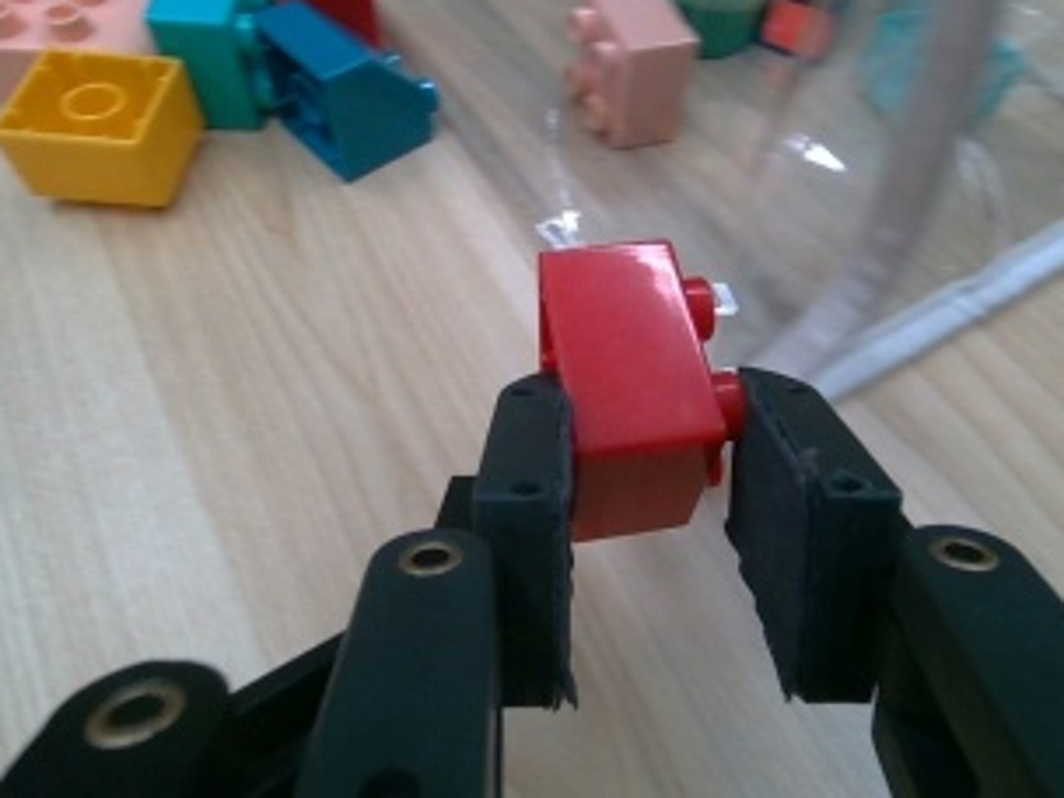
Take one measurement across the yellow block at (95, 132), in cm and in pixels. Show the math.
Real size ~ 3.7 cm
Edge pixels: (91, 202), (101, 55)
Apparent size = sqrt((101 - 91)**2 + (202 - 55)**2) = 147 px
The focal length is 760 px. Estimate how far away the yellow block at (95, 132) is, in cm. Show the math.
Distance from the camera = focal length * real size / apparent size = 760 * 3.7 / 147 = 19.1 cm
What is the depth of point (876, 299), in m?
0.131
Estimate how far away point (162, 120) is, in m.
0.177
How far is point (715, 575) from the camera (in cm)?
15.0
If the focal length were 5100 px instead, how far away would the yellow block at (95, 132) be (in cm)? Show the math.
Distance from the camera = focal length * real size / apparent size = 5100 * 3.7 / 147 = 128.4 cm
